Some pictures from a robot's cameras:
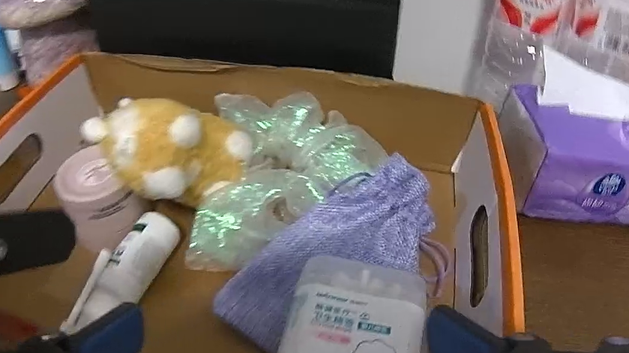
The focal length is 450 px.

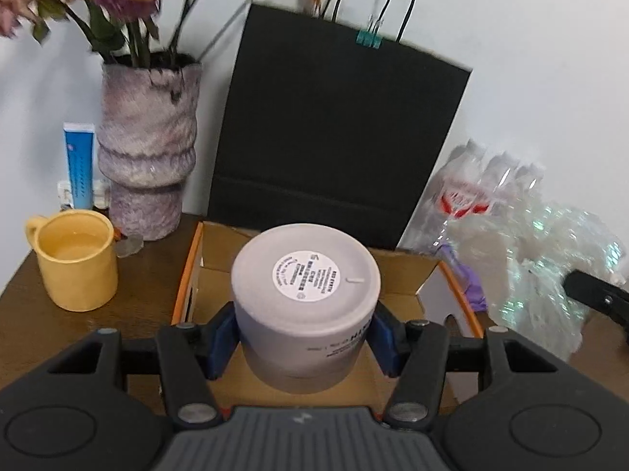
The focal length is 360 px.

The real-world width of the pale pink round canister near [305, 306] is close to 0.05 m.
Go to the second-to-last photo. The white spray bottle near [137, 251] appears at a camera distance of 0.25 m.
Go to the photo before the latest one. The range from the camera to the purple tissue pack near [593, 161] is 0.26 m.
